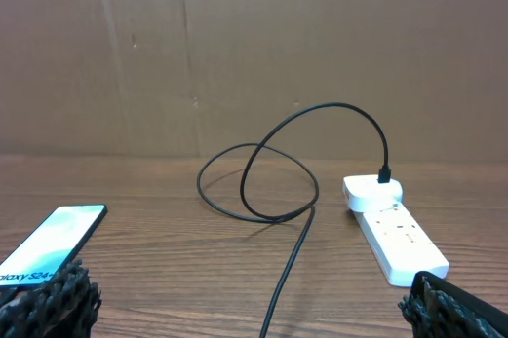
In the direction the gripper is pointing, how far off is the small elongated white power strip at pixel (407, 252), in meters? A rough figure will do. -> 0.20 meters along the approach axis.
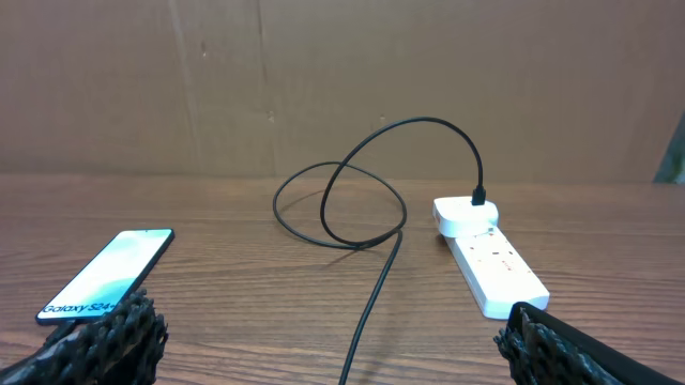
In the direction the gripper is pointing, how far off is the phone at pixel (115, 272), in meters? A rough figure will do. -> 0.24 meters along the approach axis.
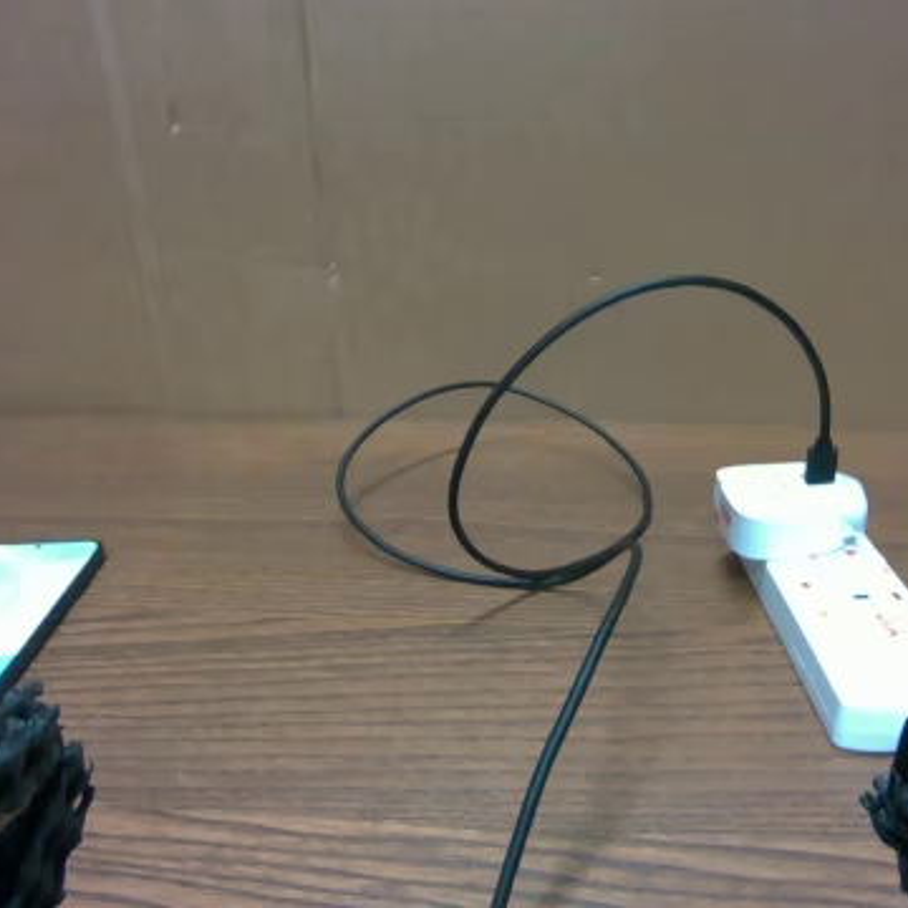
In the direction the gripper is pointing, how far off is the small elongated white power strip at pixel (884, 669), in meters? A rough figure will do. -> 0.20 meters along the approach axis.
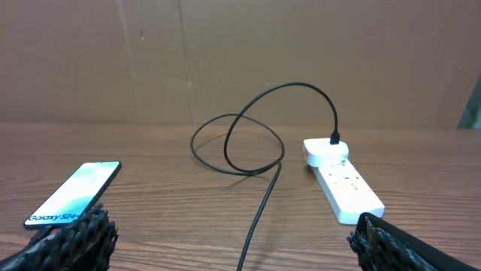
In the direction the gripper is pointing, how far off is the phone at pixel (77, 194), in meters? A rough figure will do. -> 0.24 meters along the approach axis.
